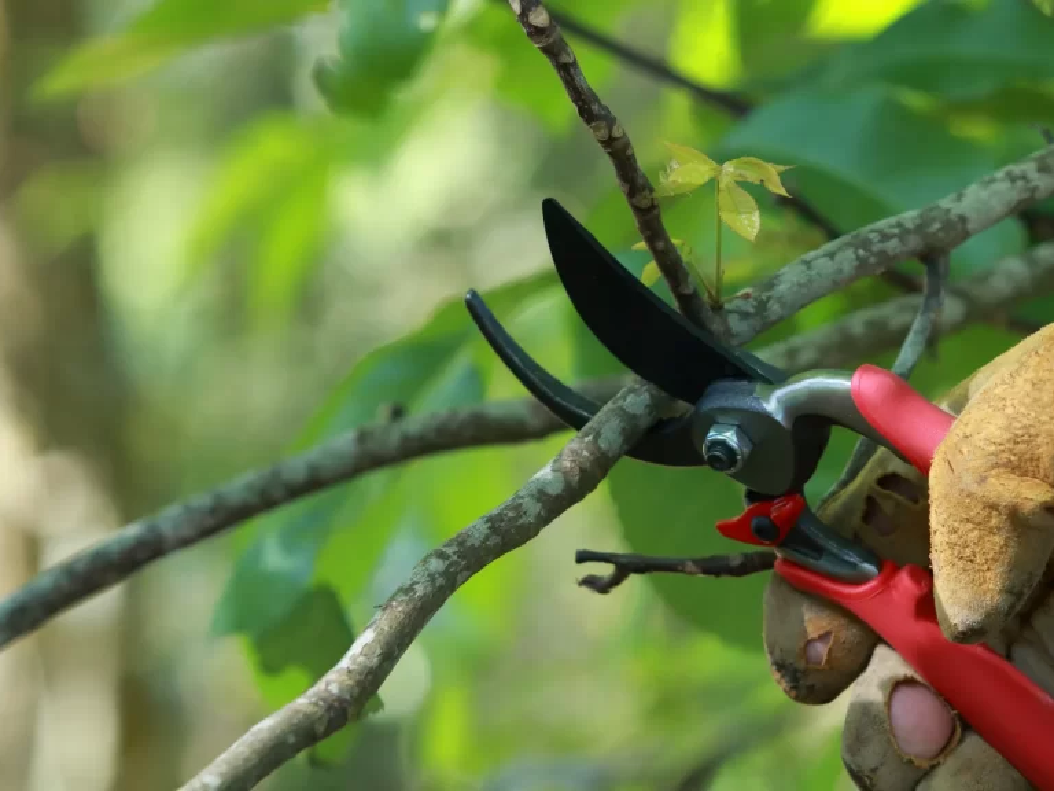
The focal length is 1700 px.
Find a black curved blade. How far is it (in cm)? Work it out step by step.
Location: (640, 317)
Opposite edges: (541, 213), (777, 382)
Size in the image = sqrt((777 - 541)^2 + (382 - 213)^2) = 290 px
Actual size ≈ 7.3 cm
Distance from the camera = focal length * actual size / size in the image = 1700 * 7.3 / 290 = 42.8 cm
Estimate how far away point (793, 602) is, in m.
0.450
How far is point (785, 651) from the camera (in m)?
0.448
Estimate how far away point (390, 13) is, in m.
0.632
